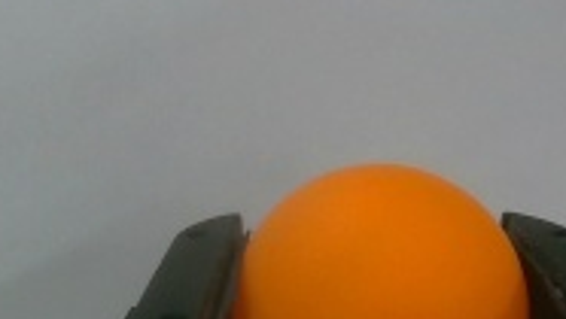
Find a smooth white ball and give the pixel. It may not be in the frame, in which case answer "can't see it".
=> can't see it
